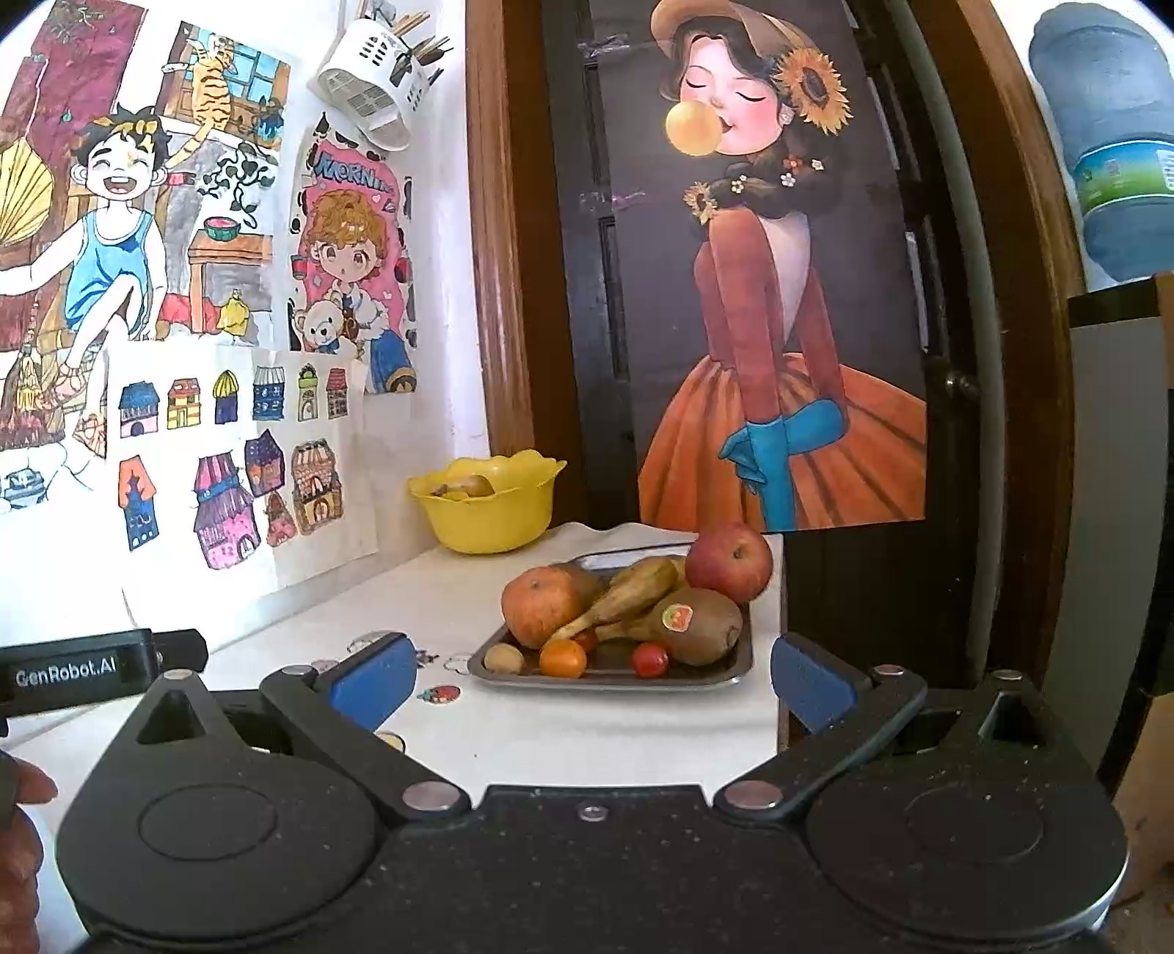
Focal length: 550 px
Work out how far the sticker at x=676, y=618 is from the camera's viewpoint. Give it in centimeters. Somewhere near 37.5 cm.
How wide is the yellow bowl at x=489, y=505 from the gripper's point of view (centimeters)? 17.7 cm
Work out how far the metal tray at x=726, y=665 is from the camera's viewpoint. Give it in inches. It's about 14.6 in away.
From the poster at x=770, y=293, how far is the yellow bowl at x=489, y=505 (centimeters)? About 68.9 cm, straight-line.
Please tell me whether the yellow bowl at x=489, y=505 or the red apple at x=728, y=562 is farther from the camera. Probably the yellow bowl.
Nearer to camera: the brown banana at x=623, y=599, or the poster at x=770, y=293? the brown banana
